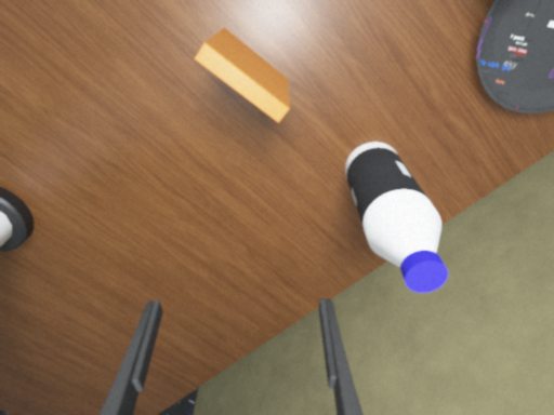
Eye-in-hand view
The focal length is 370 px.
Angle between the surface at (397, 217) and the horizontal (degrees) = 64°
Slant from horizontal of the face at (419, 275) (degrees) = 0°
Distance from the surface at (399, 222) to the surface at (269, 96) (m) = 0.14 meters
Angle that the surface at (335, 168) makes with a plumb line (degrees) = 90°
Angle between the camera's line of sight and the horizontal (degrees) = 59°
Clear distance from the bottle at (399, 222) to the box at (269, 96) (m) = 0.11 meters
